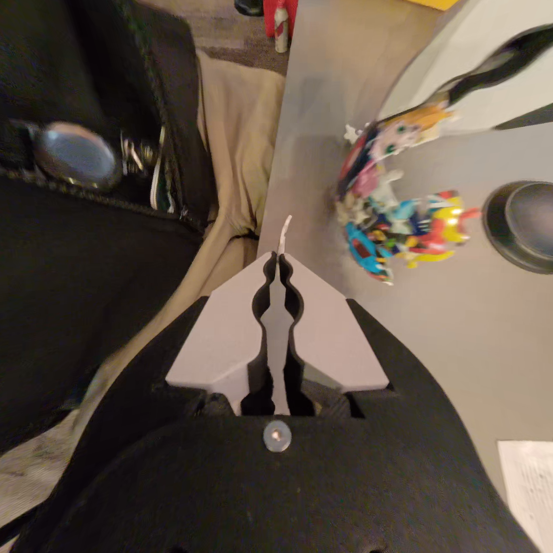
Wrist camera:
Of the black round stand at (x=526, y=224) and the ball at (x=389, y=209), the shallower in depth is the ball.
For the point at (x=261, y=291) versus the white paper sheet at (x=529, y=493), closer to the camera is the point at (x=261, y=291).
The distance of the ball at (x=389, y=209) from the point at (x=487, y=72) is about 81mm.
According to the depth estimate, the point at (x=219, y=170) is 238mm from the camera.
